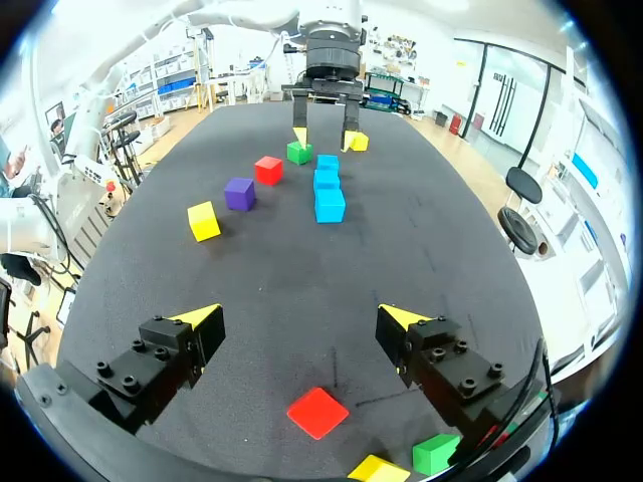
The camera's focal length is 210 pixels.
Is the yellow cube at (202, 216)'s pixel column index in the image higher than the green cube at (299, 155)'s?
no
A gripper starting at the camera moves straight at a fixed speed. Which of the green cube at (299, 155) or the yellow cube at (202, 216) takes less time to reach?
the yellow cube
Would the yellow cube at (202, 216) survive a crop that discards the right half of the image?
yes
